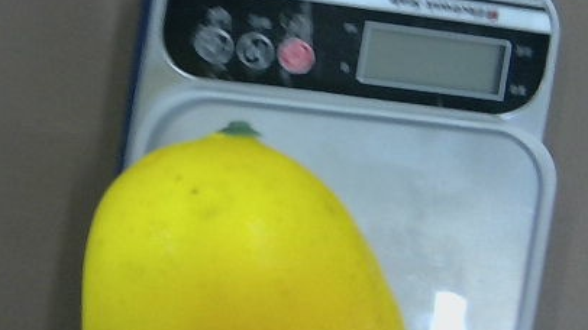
Operator: How about the display, does it exceed 2in across?
Robot: no
Operator: What does the display measure lengthwise? Use a full sentence.
Robot: The true length of the display, not its pixel size, is 2.1in.
